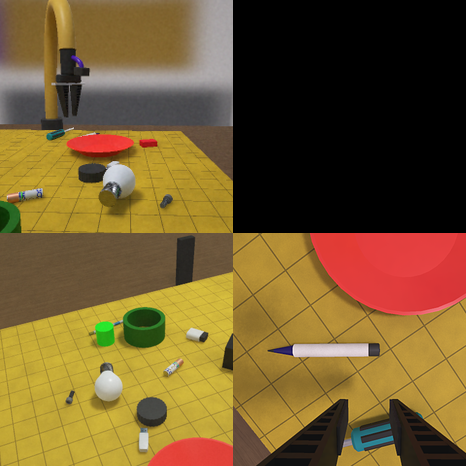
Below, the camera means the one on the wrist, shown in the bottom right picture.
the marker approach-axis distance ahead of gripper - 5.9 cm
side shift to align with the marker - left: 3.7 cm
gripper-frame offset to the screwdriver - right: 0.3 cm; down: 4.8 cm; forward: 4.8 cm
tool-frame up/down offset to the marker - up: 3.2 cm
